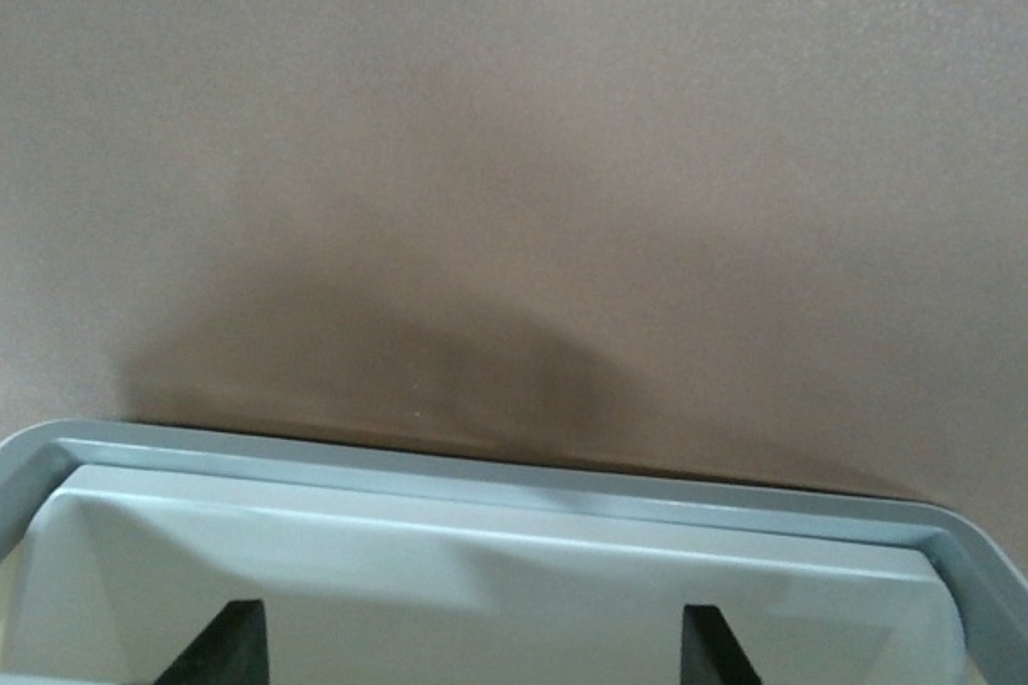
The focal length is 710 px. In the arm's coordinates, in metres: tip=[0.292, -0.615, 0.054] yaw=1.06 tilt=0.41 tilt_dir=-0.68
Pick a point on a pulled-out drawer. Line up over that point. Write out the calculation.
Pulled-out drawer: at (514, 489)
Where the gripper would land: (489, 554)
Gap right in the picture ≈ 0.007 m
Gap up in the picture ≈ 0.011 m
Picture right, in the arm's axes = (cos(yaw), sin(yaw)) = (cos(1.06), sin(1.06)) = (0.489, 0.872)
Picture up, in the arm's axes = (-sin(yaw), cos(yaw)) = (-0.872, 0.489)
Move = gap right · picture right + gap up · picture up = 0.007 · (0.489, 0.872) + 0.011 · (-0.872, 0.489) = (-0.006, 0.011) m
Target = tip + move = (0.292, -0.615) + (-0.006, 0.011) = (0.286, -0.604) m
Distance to move = √((-0.006)² + 0.011²) = 0.013 m
Lined up before moving (within 0.02 m)? 0.013 < 0.02, so yes
